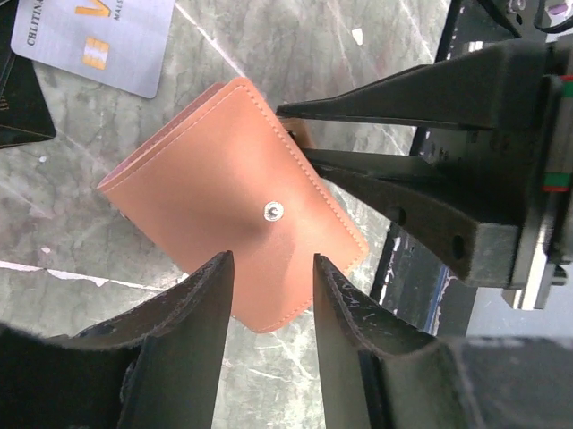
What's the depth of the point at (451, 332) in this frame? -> The depth is 31.8 centimetres.
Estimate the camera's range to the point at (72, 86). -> Roughly 15.5 centimetres from the viewpoint.
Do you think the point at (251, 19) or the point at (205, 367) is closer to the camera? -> It's the point at (205, 367).
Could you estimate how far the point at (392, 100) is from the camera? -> I'd estimate 14.1 centimetres.
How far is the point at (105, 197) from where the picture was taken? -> The camera is 16.6 centimetres from the point at (105, 197).
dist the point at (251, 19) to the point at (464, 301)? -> Somewhere around 27.2 centimetres.
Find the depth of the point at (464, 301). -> It's roughly 32.3 centimetres from the lens.
